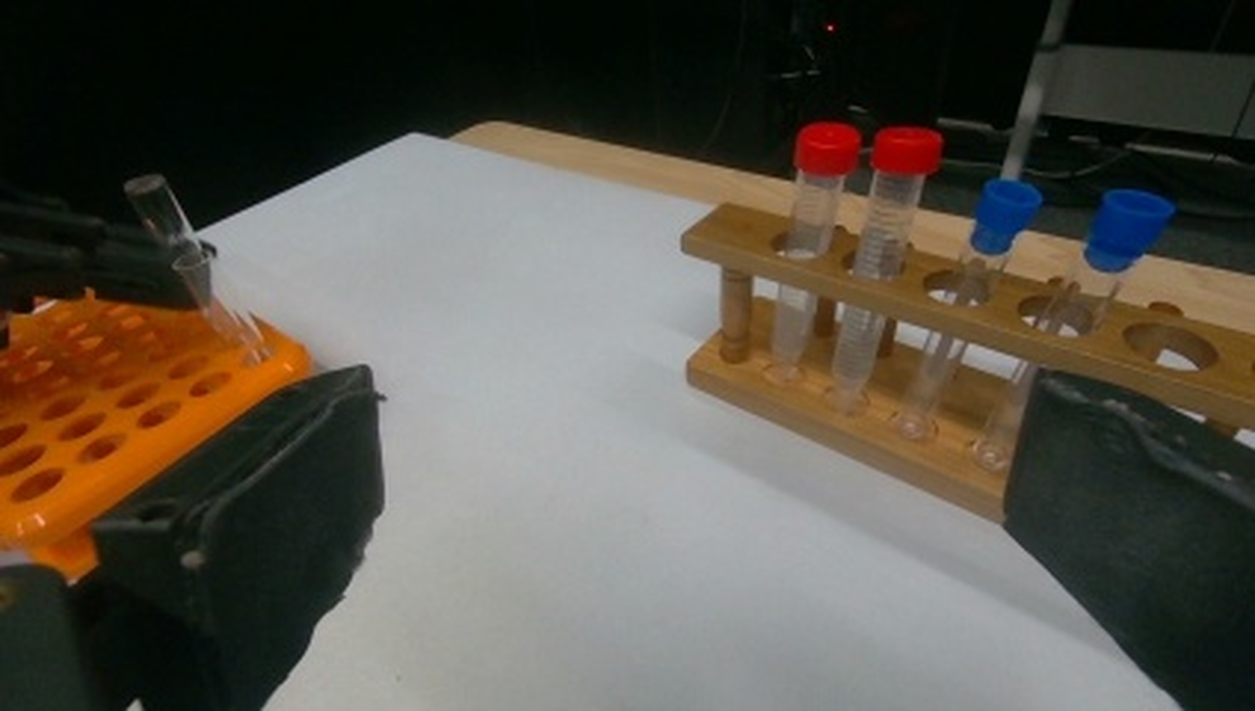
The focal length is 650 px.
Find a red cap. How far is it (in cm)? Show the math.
Position in the image: (824, 152)
Opposite edges: (797, 148), (856, 148)
Span in pixels = 856 - 797 = 59 px
Actual span ≈ 1.9 cm
Distance = focal length * actual span / span in pixels = 650 * 1.9 / 59 = 20.9 cm
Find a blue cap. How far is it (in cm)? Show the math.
Position in the image: (1135, 214)
Opposite edges: (1104, 272), (1144, 192)
Span in pixels = sqrt((1144 - 1104)^2 + (272 - 192)^2) = 89 px
Actual span ≈ 2.4 cm
Distance = focal length * actual span / span in pixels = 650 * 2.4 / 89 = 17.5 cm
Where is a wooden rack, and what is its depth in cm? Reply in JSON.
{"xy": [735, 238], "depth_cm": 26.1}
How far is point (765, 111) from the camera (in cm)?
162.5
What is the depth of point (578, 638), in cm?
22.7
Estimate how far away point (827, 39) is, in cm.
190.2
